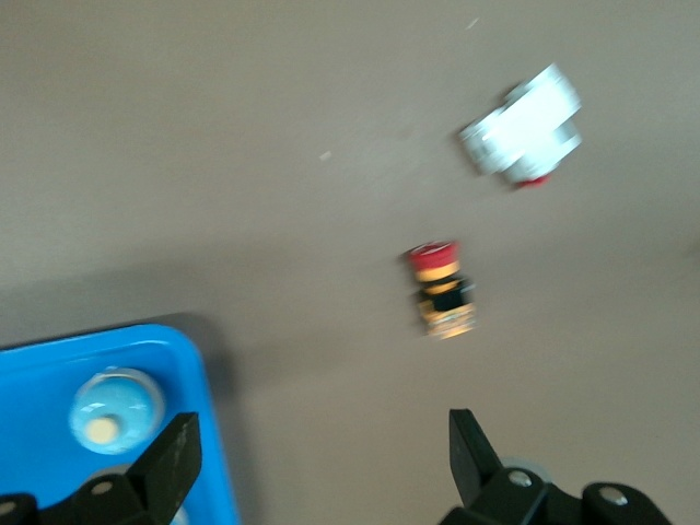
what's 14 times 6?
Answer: It's 84
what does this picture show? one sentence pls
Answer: It shows a gripper's view of a plain surface with a few small objects on it and a container in the corner.
Which direction along each gripper axis, and how far, to get the fingertips on the small orange-and-red push button at <442, 289>? Reply in plain English.
Answer: It needs 8.7 cm right, 1.7 cm up and 19.0 cm forward.
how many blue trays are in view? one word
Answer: One
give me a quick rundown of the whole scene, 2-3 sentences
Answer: A blue tray sits at the lower left of a plain grey-brown surface, with a round light-blue item inside it. A small red, yellow and black object and a pale, boxy object with a bit of red lie out on the surface. Black gripper fingers show along the bottom edge, and the image is a bit blurry.
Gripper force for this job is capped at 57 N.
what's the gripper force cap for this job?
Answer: The gripper force is capped at 57 N.
